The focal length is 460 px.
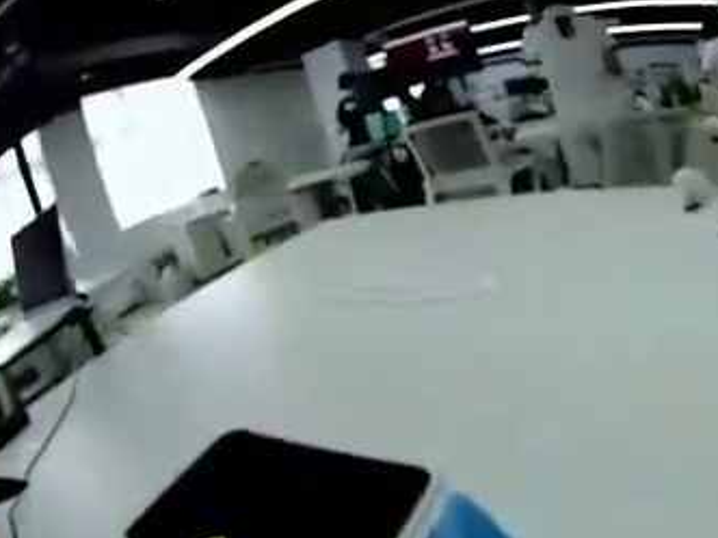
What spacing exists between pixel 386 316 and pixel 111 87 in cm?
571.3

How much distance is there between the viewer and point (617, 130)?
6.239 feet

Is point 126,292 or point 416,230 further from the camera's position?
point 126,292

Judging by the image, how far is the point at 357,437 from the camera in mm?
361

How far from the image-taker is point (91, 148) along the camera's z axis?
4562 mm

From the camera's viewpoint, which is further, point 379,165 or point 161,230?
point 161,230

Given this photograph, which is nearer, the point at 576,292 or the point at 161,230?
the point at 576,292

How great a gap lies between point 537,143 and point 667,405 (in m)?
2.58

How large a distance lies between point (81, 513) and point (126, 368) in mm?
395

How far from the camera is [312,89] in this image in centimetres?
644.3

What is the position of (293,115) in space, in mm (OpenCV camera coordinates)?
(-972, -2287, 6449)

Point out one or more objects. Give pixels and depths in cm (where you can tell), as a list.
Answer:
- mirror [288,526]
- table [699,379]: 28.9 cm

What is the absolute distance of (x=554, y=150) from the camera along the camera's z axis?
8.279ft

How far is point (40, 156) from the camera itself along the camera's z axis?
413.3cm

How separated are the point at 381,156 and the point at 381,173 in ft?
0.57

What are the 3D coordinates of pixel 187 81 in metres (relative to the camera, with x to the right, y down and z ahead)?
(-2.267, -2.573, 5.436)

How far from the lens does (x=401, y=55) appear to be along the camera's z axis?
2.94m

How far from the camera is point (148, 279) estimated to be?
483.1cm
